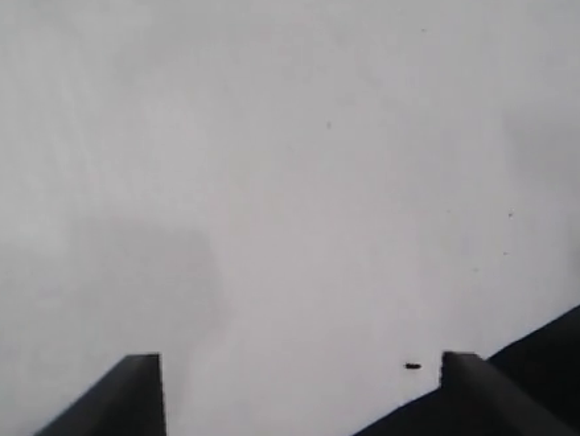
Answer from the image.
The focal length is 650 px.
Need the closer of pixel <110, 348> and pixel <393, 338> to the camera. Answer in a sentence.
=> Pixel <110, 348> is nearer the lens.
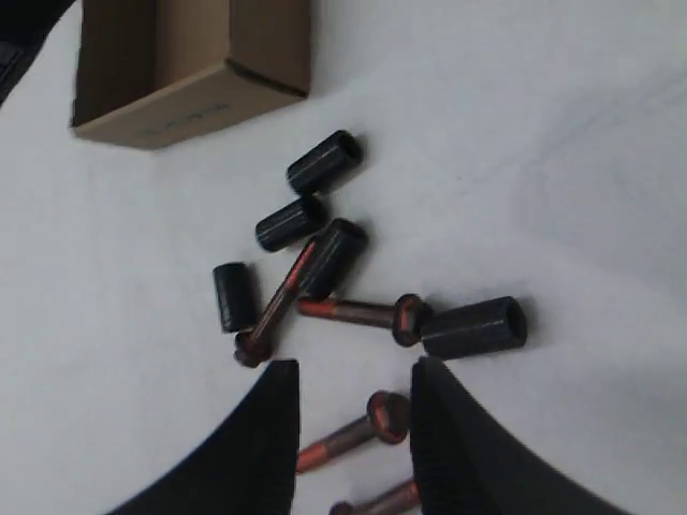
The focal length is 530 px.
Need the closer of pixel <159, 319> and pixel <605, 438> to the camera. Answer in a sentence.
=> Pixel <605, 438> is nearer the lens.
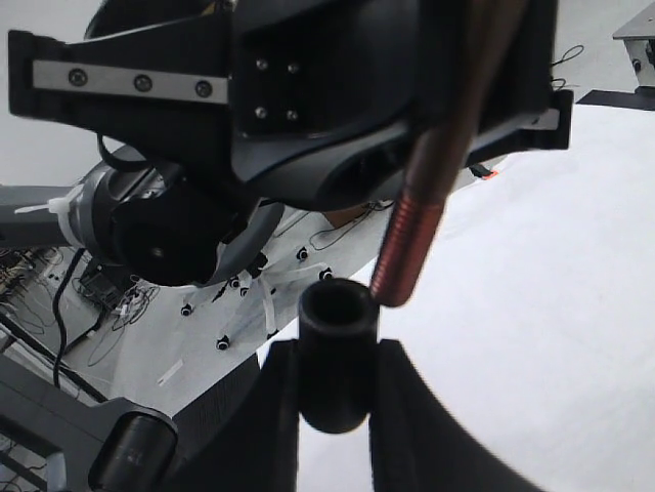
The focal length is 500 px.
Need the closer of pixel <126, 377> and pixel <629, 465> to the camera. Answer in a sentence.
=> Pixel <629, 465> is nearer the lens.
